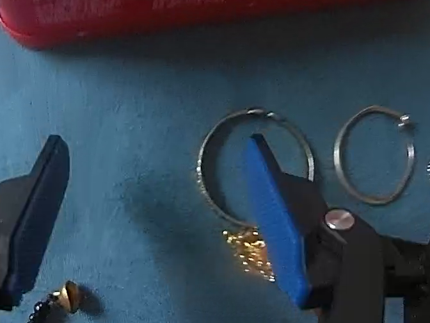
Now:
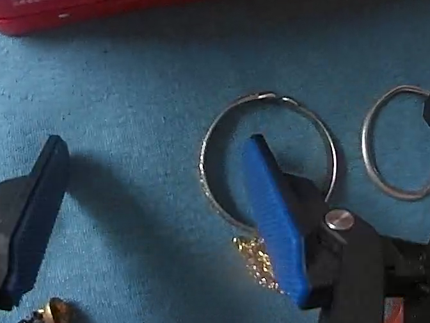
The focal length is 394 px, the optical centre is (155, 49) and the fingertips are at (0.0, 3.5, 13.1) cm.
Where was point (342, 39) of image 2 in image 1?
[323, 64]
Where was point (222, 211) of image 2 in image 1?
[217, 209]
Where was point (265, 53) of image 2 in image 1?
[256, 74]
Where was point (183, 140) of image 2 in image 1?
[183, 146]
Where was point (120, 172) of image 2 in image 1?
[129, 172]
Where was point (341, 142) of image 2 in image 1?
[317, 154]
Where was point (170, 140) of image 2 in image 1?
[172, 146]
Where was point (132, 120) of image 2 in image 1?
[140, 128]
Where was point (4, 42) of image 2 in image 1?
[25, 54]
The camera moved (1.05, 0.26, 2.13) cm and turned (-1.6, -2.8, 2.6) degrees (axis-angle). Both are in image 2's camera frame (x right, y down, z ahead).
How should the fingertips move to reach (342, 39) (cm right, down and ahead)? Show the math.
In image 1: (323, 64)
Lens distortion: too large to triangulate
Depth: about 15.0 cm
Right of the camera: about 7.7 cm
Down from the camera: about -0.4 cm
From the fingertips = (right, down, depth) - fingertips = (7.7, -0.4, 15.0) - (0.0, 3.5, 13.1) = (7.7, -3.9, 1.9) cm
Between the fingers? no
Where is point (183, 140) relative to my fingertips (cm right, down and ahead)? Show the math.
In image 1: (183, 146)
Lens distortion: small
Corrected for the turn = (183, 146) rotated by (1.6, 2.8, -2.6) degrees = (206, 133)
Disparity in x = 206 - 183 = 23 px
Pixels from centre = 206 - 155 = 51 px
Depth = (focal length * move right - pixels from centre * move ahead) / disparity = (394 * 1.05 - 51 * 2.13) / 23 = (413.7 - 108.63) / 23 = 305.07 / 23 = 13.3 cm
Right of the camera = (x - centre x) * depth / focal length = (183 - 155) * 13.3 / 394 = 0.9 cm
Down from the camera = (y - centre y) * depth / focal length = (140 - 49) * 13.3 / 394 = 3.1 cm
From the fingertips = (right, down, depth) - fingertips = (0.9, 3.1, 13.3) - (0.0, 3.5, 13.1) = (0.9, -0.4, 0.2) cm
Between the fingers? yes
